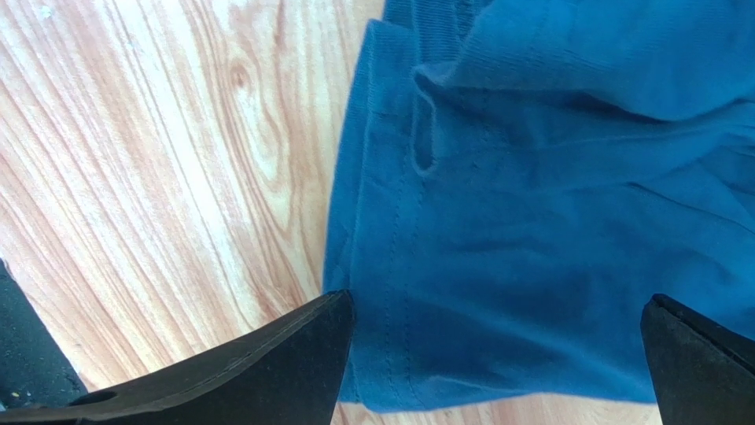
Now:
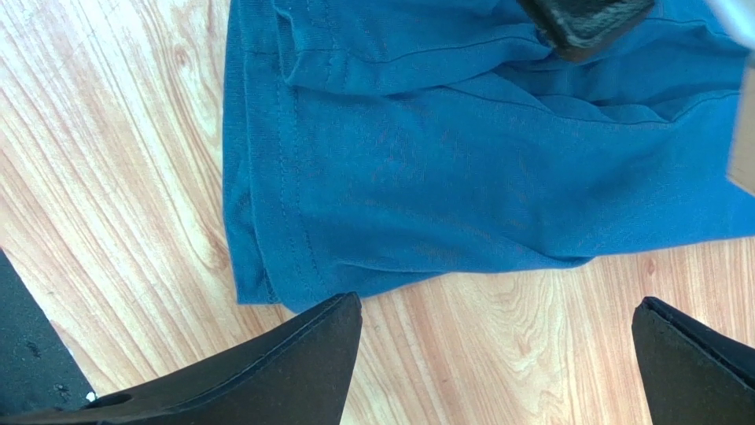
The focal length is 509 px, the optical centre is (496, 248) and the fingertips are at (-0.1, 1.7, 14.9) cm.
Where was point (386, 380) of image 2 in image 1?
out of view
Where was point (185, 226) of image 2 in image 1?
[231, 284]
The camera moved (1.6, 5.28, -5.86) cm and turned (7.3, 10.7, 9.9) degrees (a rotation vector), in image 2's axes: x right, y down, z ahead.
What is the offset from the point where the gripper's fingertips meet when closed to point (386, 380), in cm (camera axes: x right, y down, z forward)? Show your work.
Match in image 1: out of view, so can't triangulate
Estimated depth ~ 23.9 cm
Right of the camera = (x - centre x) * depth / focal length = (386 - 496) * 23.9 / 509 = -5.2 cm
Down from the camera = (y - centre y) * depth / focal length = (380 - 248) * 23.9 / 509 = 6.2 cm
Offset = (right, down, depth) - fingertips = (-5.2, 6.2, 23.9) - (-0.1, 1.7, 14.9) = (-5.1, 4.5, 9.0) cm
Between the fingers? no
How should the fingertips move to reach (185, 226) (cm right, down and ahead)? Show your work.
Match in image 1: (231, 284)
Lens distortion: small
Corrected for the turn = (231, 284) rotated by (-7.3, -10.7, -9.9) degrees = (105, 421)
Parallax in y = 421 - 226 = 195 px
Pixels from centre = 421 - 248 = 173 px
Depth = (focal length * move down - pixels from centre * move ahead) / parallax = (509 * 5.28 - 173 * (-5.86)) / 195 = (2687.52 - (-1013.78)) / 195 = 3701.3 / 195 = 19.0 cm
Right of the camera ~ -11.8 cm
Down from the camera ~ -0.8 cm
Offset = (right, down, depth) - fingertips = (-11.8, -0.8, 19.0) - (-0.1, 1.7, 14.9) = (-11.7, -2.5, 4.1) cm
Between the fingers? no
